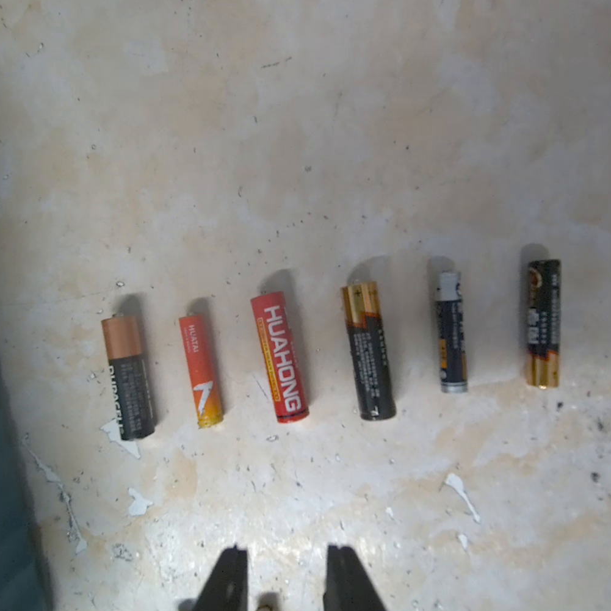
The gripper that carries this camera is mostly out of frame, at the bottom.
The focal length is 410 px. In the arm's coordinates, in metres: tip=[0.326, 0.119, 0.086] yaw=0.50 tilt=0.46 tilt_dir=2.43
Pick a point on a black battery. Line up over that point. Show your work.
Black battery: pixel (360, 295)
Spot straight below the gripper: (311, 464)
Gap right in the image ~ 0.018 m
Gap up in the image ~ 0.064 m
Image right, in the arm's axes = (cos(yaw), sin(yaw)) = (cos(0.50), sin(0.50)) = (0.878, 0.479)
Image up, in the arm's axes = (-sin(yaw), cos(yaw)) = (-0.479, 0.878)
Move = gap right * image right + gap up * image up = 0.018 * (0.878, 0.479) + 0.064 * (-0.479, 0.878) = (-0.015, 0.065) m
New position = tip + move = (0.326, 0.119) + (-0.015, 0.065) = (0.311, 0.184) m
Length of the move = sqrt((-0.015)**2 + 0.065**2) = 0.067 m
Lined up before the move (within 0.02 m)? 0.067 >= 0.02, so no
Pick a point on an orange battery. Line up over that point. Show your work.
Orange battery: pixel (197, 347)
Spot straight below the gripper: (311, 464)
Gap right in the image ~ -0.045 m
Gap up in the image ~ 0.045 m
Image right, in the arm's axes = (cos(yaw), sin(yaw)) = (cos(0.50), sin(0.50)) = (0.878, 0.479)
Image up, in the arm's axes = (-sin(yaw), cos(yaw)) = (-0.479, 0.878)
Move = gap right * image right + gap up * image up = -0.045 * (0.878, 0.479) + 0.045 * (-0.479, 0.878) = (-0.061, 0.018) m
New position = tip + move = (0.326, 0.119) + (-0.061, 0.018) = (0.265, 0.137) m
Length of the move = sqrt((-0.061)**2 + 0.018**2) = 0.064 m
Lined up before the move (within 0.02 m)? 0.064 >= 0.02, so no
